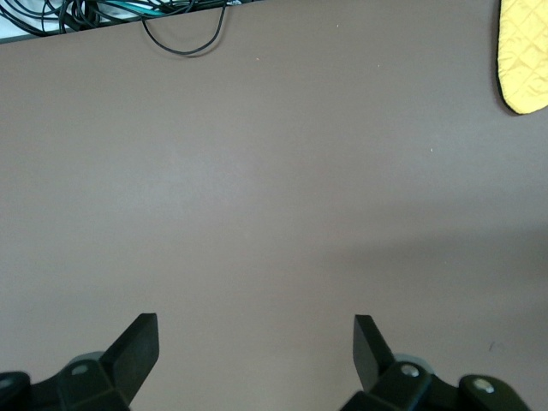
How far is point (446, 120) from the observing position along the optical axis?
591 mm

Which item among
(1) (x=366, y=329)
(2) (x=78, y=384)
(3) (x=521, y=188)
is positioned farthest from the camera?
(3) (x=521, y=188)

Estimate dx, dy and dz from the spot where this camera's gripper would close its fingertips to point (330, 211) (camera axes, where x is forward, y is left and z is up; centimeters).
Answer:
(44.4, -10.8, 5.9)

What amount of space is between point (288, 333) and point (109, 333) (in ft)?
1.15

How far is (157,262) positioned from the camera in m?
0.63

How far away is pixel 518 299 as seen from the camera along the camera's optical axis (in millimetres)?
599

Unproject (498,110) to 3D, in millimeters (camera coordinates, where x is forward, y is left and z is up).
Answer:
(585, -395, 175)

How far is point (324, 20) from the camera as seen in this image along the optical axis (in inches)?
23.38

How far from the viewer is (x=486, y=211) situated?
1.951 ft

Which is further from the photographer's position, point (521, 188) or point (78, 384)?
point (521, 188)

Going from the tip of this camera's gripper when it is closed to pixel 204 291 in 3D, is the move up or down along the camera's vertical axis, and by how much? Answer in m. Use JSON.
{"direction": "down", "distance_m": 0.094}

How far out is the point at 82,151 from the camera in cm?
62.9

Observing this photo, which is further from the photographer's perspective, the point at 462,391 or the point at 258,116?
the point at 258,116

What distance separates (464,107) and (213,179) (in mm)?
471

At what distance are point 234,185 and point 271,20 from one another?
0.31 meters

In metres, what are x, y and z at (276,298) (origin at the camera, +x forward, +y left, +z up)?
(0.622, -0.001, -0.167)

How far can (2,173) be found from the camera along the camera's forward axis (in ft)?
2.10

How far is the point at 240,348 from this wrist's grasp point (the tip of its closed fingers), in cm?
51.3

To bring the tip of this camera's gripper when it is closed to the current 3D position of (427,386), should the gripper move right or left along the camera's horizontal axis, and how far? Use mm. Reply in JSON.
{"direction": "right", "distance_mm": 55}

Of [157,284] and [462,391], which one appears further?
[157,284]

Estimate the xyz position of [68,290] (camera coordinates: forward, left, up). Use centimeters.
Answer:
(64.4, 40.8, -16.0)

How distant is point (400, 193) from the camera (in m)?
0.60

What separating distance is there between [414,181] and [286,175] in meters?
0.23

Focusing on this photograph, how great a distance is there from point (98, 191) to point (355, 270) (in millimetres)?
509

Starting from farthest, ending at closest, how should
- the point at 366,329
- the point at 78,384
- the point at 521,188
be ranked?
the point at 521,188, the point at 366,329, the point at 78,384

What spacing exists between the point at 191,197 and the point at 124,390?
20.45 inches

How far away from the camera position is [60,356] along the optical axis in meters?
0.65
